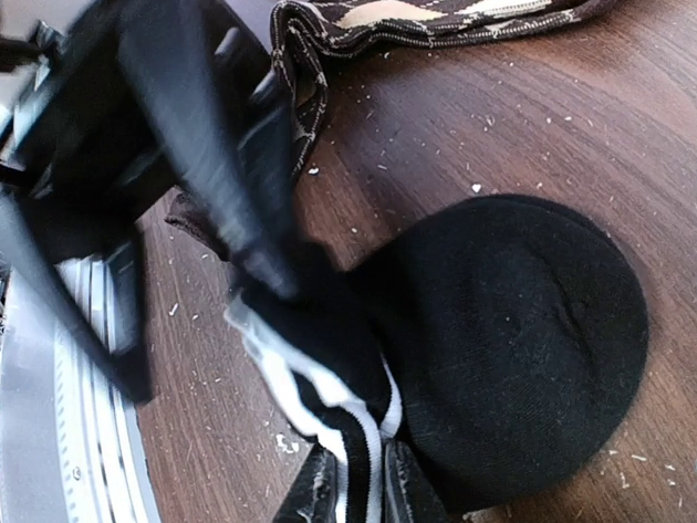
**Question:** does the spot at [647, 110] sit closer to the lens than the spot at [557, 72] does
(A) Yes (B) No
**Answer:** (A) Yes

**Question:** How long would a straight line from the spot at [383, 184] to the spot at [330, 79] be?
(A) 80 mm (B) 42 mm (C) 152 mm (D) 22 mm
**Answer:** (A) 80 mm

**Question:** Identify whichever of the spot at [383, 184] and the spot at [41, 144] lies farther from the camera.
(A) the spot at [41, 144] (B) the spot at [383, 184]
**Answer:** (B) the spot at [383, 184]

